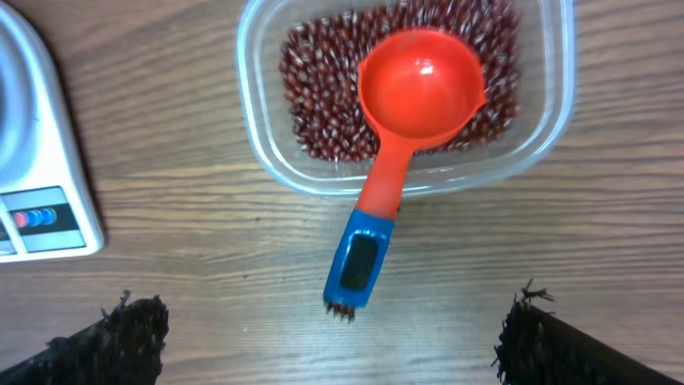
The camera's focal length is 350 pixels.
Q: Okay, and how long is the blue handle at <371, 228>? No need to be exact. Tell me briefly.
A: Best guess, 4 cm.
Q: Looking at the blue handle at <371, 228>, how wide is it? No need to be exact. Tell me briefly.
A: Around 2 cm, I'd say.
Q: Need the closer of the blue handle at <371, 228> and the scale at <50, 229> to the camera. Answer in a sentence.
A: The blue handle is nearer the lens.
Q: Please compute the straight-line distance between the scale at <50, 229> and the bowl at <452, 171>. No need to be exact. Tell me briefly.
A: roughly 32 cm
